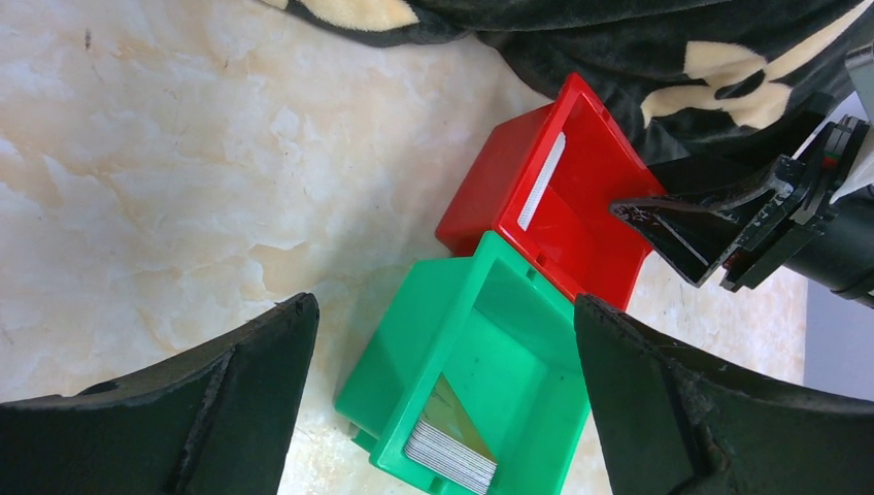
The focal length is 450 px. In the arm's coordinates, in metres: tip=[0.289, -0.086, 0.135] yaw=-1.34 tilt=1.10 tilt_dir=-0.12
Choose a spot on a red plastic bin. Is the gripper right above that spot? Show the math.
Red plastic bin: pixel (586, 252)
Where the gripper would land: (323, 304)
Error right in the image ≈ 0.225 m
Error up in the image ≈ 0.045 m
Image right, in the arm's axes = (cos(yaw), sin(yaw)) = (cos(-1.34), sin(-1.34)) = (0.229, -0.973)
Image up, in the arm's axes = (-sin(yaw), cos(yaw)) = (0.973, 0.229)
Move = error right × image right + error up × image up = 0.225 × (0.229, -0.973) + 0.045 × (0.973, 0.229) = (0.095, -0.209) m
New position = tip + move = (0.289, -0.086) + (0.095, -0.209) = (0.384, -0.295) m
Length of the move = √(0.095² + (-0.209)²) = 0.230 m
Lined up (within 0.02 m)? 0.230 ≥ 0.02, so no
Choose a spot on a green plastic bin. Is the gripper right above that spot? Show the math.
Green plastic bin: pixel (454, 308)
Where the gripper would land: (323, 304)
Error right in the image ≈ 0.040 m
Error up in the image ≈ -0.002 m
Image right, in the arm's axes = (cos(yaw), sin(yaw)) = (cos(-1.34), sin(-1.34)) = (0.229, -0.973)
Image up, in the arm's axes = (-sin(yaw), cos(yaw)) = (0.973, 0.229)
Move = error right × image right + error up × image up = 0.040 × (0.229, -0.973) + (-0.002) × (0.973, 0.229) = (0.007, -0.039) m
New position = tip + move = (0.289, -0.086) + (0.007, -0.039) = (0.296, -0.125) m
Length of the move = √(0.007² + (-0.039)²) = 0.040 m
Lined up (within 0.02 m)? 0.040 ≥ 0.02, so no
